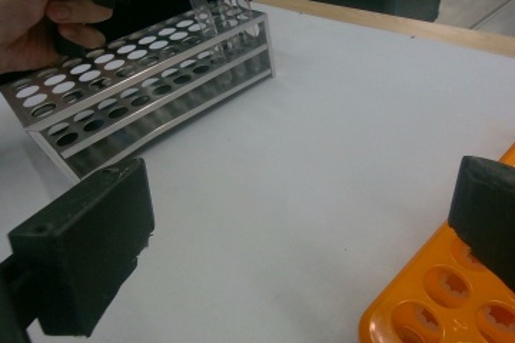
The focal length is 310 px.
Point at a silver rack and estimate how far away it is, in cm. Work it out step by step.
Location: (153, 87)
Edge pixels: (33, 136), (269, 37)
Span in the image = sqrt((269 - 33)^2 + (136 - 37)^2) = 256 px
Physical span: about 23.9 cm
Depth = focal length * physical span / span in the image = 310 * 23.9 / 256 = 28.9 cm
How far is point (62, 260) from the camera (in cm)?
5.7
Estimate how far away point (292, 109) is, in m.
0.322
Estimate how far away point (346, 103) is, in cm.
31.8
